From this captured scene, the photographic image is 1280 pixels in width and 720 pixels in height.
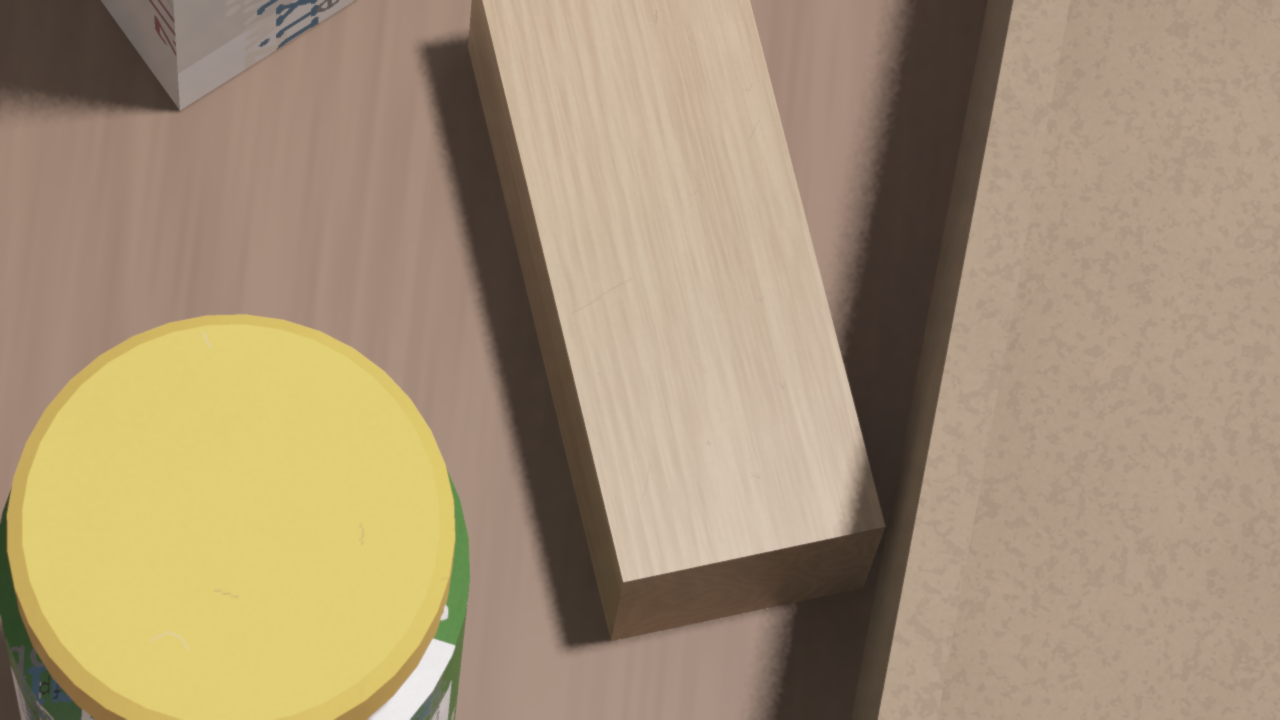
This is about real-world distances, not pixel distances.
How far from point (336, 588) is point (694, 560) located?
0.12 m

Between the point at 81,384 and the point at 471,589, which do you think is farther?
the point at 471,589

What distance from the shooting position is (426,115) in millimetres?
845

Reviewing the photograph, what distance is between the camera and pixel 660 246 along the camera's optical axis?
31.68 inches

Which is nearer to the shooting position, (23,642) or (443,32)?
(23,642)

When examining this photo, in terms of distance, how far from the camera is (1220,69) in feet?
2.79

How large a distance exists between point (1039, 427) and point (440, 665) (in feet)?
0.53

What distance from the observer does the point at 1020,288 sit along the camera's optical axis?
83.8 cm

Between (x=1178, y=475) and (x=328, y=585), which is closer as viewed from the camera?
(x=328, y=585)

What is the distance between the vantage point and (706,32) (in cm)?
81.6

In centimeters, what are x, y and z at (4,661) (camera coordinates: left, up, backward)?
(9.6, -4.5, -81.4)

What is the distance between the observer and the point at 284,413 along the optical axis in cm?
68.9

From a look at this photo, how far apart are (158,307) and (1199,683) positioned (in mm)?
170

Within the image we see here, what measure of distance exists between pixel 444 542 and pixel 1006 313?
111 mm

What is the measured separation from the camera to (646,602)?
803 millimetres

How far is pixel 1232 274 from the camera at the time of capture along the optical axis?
0.84m

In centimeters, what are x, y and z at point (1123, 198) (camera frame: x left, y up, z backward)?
(-7.6, 2.5, -84.4)
